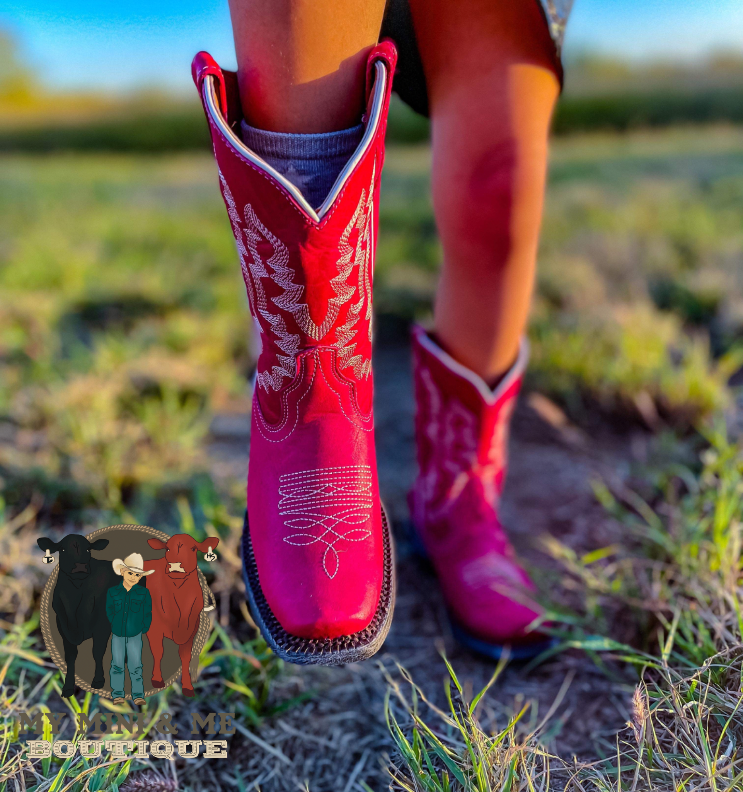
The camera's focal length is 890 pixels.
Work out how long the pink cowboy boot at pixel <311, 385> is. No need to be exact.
Around 12 in long.
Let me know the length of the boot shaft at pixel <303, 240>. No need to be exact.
I make the boot shaft at pixel <303, 240> about 7 in.
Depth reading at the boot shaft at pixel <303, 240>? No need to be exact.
Close to 17 in.
